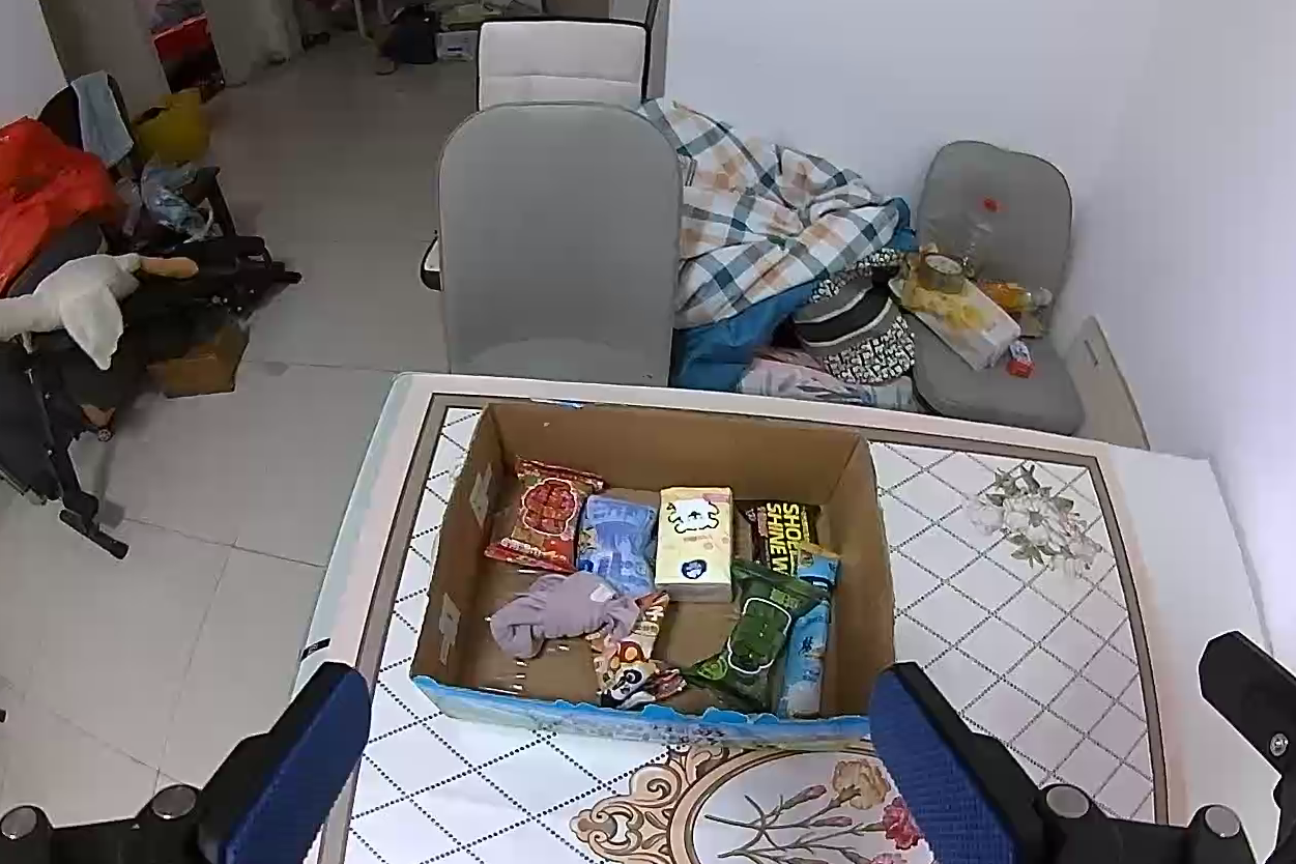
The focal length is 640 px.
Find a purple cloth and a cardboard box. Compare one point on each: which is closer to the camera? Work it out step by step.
Purple cloth: at (562, 604), depth ≈ 46.2 cm
Cardboard box: at (205, 371), depth ≈ 151.6 cm
Comparison: 46.2 < 151.6
Closer to the camera: purple cloth
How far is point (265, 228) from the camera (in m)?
2.018
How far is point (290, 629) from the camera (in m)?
1.211
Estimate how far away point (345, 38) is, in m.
3.432
